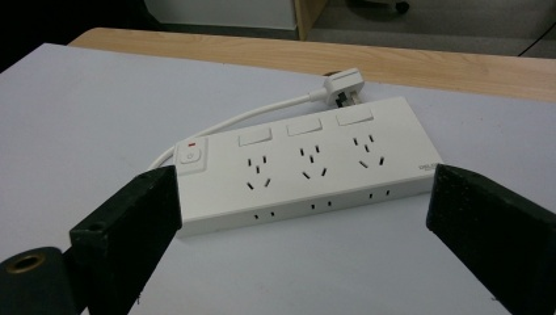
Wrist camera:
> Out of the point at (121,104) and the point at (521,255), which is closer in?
point at (521,255)
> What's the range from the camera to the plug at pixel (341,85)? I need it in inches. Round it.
10
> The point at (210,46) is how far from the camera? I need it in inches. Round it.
18
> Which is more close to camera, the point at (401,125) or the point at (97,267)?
point at (97,267)
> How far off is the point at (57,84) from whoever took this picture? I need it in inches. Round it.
17
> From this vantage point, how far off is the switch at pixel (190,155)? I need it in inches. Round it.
10
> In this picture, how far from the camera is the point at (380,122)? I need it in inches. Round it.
9
